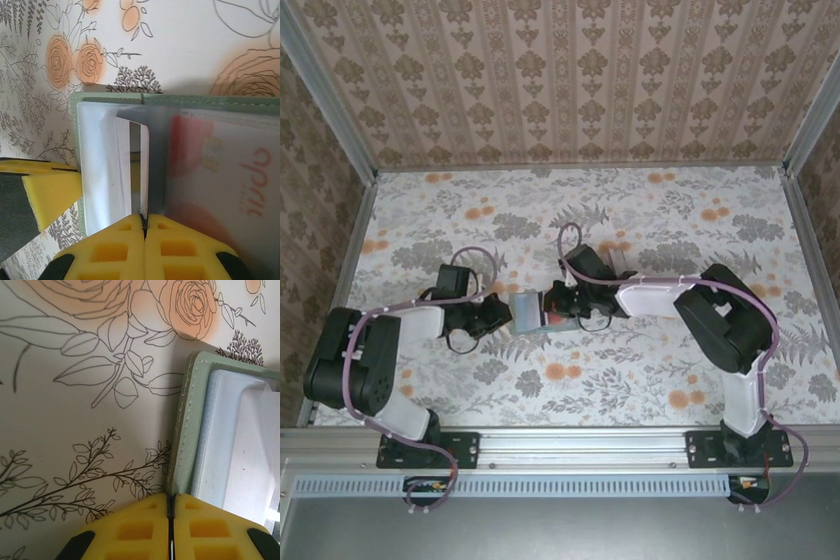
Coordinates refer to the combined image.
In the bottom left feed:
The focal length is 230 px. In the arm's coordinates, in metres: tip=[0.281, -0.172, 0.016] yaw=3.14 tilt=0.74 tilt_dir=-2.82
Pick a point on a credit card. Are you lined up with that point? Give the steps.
Credit card: pixel (264, 443)
Spot straight below the gripper: (165, 501)
Offset right in the picture ≈ 0.048 m
Offset up in the picture ≈ 0.018 m
Picture right, in the arm's axes = (cos(yaw), sin(yaw)) = (cos(3.14), sin(3.14)) = (-1.000, 0.002)
Picture up, in the arm's axes = (-sin(yaw), cos(yaw)) = (-0.002, -1.000)
Move = offset right × picture right + offset up × picture up = 0.048 × (-1.000, 0.002) + 0.018 × (-0.002, -1.000) = (-0.048, -0.018) m
Target = tip + move = (0.281, -0.172) + (-0.048, -0.018) = (0.233, -0.190) m
Distance to move = √((-0.048)² + (-0.018)²) = 0.051 m
Lined up (within 0.02 m)? 0.051 ≥ 0.02, so no
